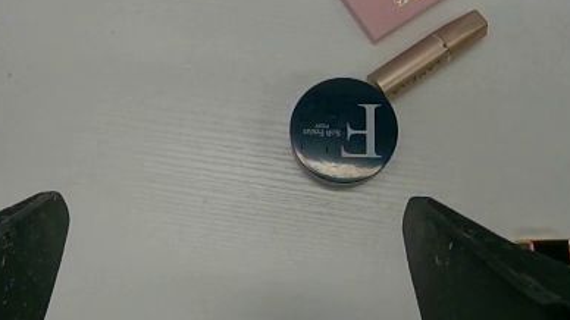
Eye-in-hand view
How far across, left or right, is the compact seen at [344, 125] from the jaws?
Right: 5.6 centimetres
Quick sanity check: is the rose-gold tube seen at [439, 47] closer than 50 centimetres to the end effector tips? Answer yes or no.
Yes
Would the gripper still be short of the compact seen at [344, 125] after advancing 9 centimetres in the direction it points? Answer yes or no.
Yes
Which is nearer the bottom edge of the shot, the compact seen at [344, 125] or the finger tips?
The finger tips
